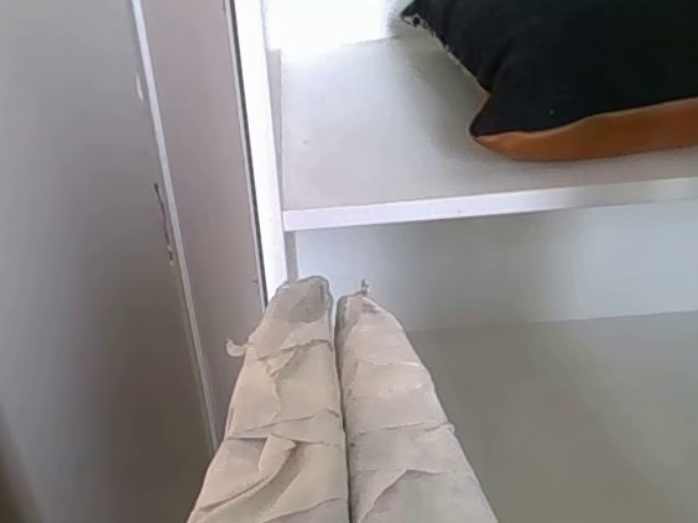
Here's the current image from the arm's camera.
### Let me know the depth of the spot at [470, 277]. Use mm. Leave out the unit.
1112

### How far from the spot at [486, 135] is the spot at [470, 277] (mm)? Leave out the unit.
458

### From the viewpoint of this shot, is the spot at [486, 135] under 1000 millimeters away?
yes

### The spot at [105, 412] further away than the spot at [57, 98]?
yes

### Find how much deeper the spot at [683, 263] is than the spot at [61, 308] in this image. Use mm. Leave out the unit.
687

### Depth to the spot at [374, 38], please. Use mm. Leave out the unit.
986

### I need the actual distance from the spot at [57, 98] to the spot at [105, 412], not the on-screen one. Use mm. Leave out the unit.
200

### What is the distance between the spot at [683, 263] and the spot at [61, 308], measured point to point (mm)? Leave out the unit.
910

